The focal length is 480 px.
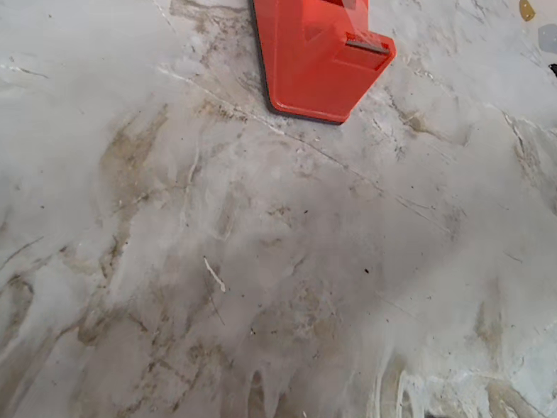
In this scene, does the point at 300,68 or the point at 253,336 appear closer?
the point at 253,336

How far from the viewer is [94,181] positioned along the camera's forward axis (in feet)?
0.738

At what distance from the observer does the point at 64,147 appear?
0.731 ft

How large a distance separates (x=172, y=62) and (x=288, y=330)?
158 mm

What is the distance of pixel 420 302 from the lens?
31.1 centimetres

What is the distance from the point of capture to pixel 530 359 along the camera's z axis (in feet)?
1.133

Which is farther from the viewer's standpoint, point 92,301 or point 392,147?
point 392,147

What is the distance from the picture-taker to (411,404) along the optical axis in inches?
10.96

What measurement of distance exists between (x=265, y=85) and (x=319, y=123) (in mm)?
44

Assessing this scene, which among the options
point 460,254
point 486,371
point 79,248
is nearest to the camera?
point 79,248

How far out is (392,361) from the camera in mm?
282

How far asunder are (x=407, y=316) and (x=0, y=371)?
0.726 ft

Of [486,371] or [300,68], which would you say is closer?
[300,68]

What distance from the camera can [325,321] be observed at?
268 mm

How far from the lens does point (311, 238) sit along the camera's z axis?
0.928 ft

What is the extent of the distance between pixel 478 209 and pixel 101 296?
29.0 cm

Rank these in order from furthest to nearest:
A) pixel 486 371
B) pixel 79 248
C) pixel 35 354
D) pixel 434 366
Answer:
pixel 486 371, pixel 434 366, pixel 79 248, pixel 35 354

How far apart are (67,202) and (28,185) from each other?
0.018 m

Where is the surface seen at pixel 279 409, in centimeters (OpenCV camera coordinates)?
(-0.1, 9.0, 23.5)

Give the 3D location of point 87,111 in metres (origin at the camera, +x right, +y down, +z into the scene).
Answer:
(-0.099, -0.047, 0.235)

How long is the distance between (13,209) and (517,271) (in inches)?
13.60

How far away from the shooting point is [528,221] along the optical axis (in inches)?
16.11

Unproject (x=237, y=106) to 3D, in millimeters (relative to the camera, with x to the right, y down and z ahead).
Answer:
(-27, -59, 290)
